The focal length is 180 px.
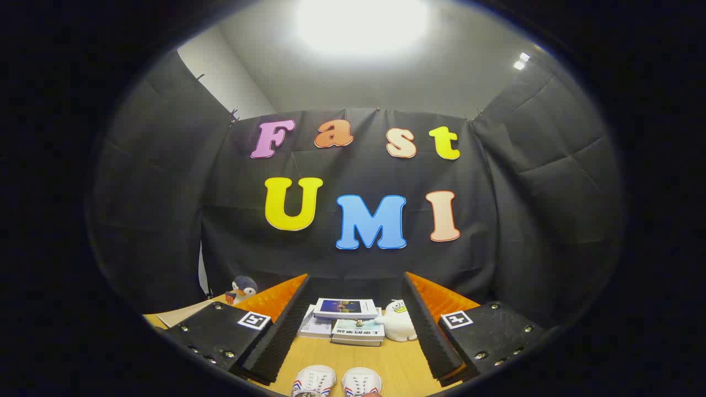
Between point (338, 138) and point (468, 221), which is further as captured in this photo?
point (338, 138)

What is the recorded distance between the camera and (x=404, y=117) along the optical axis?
1.070 meters

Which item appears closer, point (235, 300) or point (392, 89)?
point (235, 300)

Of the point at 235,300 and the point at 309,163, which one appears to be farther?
the point at 309,163

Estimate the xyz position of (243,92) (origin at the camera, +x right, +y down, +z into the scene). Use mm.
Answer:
(-1367, -1546, 1407)

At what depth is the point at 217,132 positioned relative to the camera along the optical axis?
92.3 cm

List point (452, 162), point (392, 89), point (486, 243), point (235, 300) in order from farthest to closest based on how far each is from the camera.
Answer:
point (392, 89), point (452, 162), point (486, 243), point (235, 300)

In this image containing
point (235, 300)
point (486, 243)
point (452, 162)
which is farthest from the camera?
point (452, 162)

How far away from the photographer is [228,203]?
36.95 inches

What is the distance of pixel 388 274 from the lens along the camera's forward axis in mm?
882

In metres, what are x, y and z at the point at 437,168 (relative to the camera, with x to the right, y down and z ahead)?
(0.469, -0.251, 0.974)

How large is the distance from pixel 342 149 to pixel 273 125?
57.3cm

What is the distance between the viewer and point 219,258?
0.867m

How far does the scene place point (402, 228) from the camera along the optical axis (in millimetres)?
927

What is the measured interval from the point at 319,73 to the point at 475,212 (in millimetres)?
2305

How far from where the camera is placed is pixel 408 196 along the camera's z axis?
956 mm

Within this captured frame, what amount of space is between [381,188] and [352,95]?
1828mm

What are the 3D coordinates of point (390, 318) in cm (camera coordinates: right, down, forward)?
(11.0, 43.4, 48.9)

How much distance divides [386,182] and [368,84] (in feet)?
5.677

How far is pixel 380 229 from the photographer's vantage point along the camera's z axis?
3.057 ft

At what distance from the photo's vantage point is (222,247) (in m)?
0.884

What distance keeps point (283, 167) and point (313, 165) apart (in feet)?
0.616

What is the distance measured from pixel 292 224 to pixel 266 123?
87.1 centimetres
